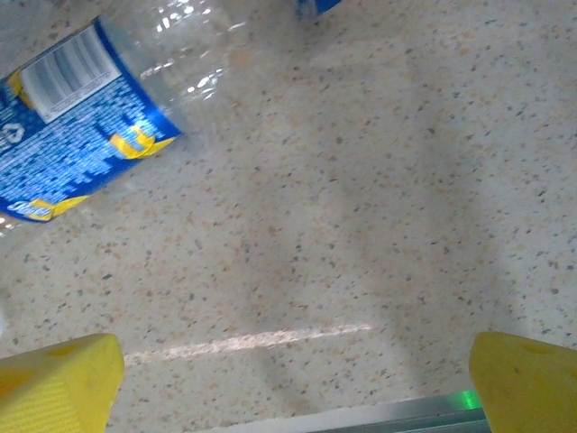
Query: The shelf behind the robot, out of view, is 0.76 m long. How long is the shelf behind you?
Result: The shelf behind me is 0.76 m long.
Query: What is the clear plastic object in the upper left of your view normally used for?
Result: It is a bottle, normally used for holding a drink or another liquid.
Query: Say how much deeper the spot at 414,314 sits than the spot at 70,46. Tell me briefly.
Result: The spot at 414,314 sits 69 mm further back.
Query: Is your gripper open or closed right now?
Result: My gripper is open, with its two yellow fingers spread wide apart.
Query: Find the depth of the spot at 85,346. Tell me briefly.
Result: 81 mm from the camera.
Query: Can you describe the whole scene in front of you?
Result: I am looking at a pale speckled surface with a clear plastic bottle lying in the upper left, partly out of view. Two yellow gripper fingers show at the lower corners, and there is a metallic edge with a green glow near the bottom. A small bit of something blue is also visible at the top edge.
Query: Figure out whether the spot at 291,141 or the blue-labelled bottle at 81,153 is nearer the camera. Tell me briefly.
Result: The blue-labelled bottle at 81,153, by the look of it.
